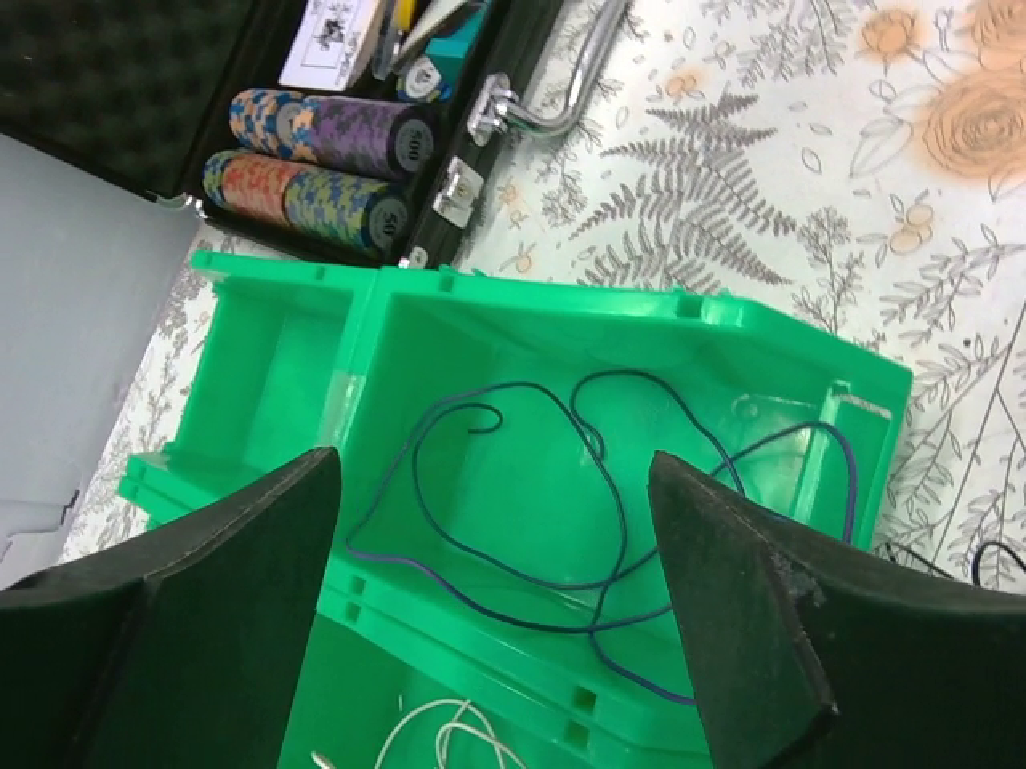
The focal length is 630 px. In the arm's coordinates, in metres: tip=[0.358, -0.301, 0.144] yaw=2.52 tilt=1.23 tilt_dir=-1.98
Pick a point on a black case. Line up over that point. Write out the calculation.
Black case: at (119, 87)
Going straight down, the gripper lands at: (655, 511)
Error right in the picture ≈ -0.293 m
Error up in the picture ≈ 0.266 m
Picture right, in the arm's axes = (cos(yaw), sin(yaw)) = (cos(2.52), sin(2.52)) = (-0.813, 0.582)
Picture up, in the arm's axes = (-sin(yaw), cos(yaw)) = (-0.582, -0.813)
Move = error right × picture right + error up × picture up = -0.293 × (-0.813, 0.582) + 0.266 × (-0.582, -0.813) = (0.083, -0.387) m
New position = tip + move = (0.358, -0.301) + (0.083, -0.387) = (0.441, -0.688) m
Distance to move = √(0.083² + (-0.387)²) = 0.396 m
Lined up before the move (within 0.02 m)? 0.396 ≥ 0.02, so no
